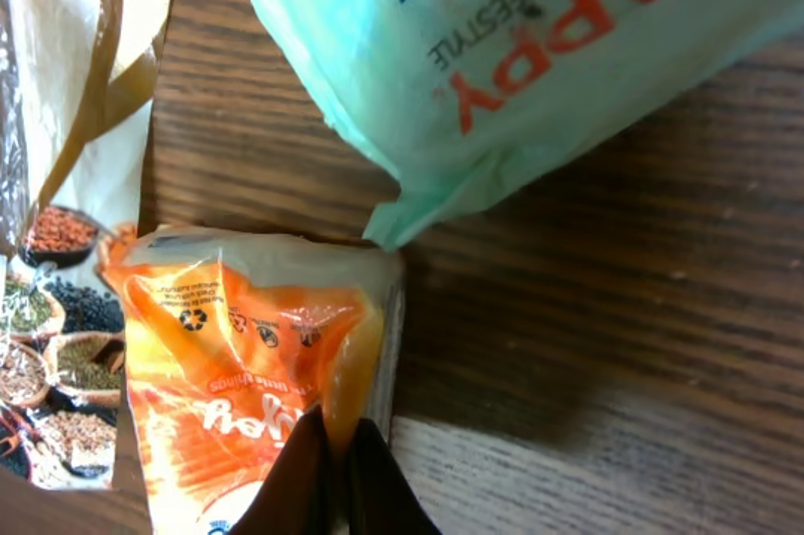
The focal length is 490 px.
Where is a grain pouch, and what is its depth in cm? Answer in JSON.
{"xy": [14, 79], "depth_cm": 9.1}
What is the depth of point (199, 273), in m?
0.084
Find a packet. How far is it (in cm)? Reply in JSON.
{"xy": [263, 312], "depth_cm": 8.0}
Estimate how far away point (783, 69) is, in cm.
6.0
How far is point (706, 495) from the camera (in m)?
0.081
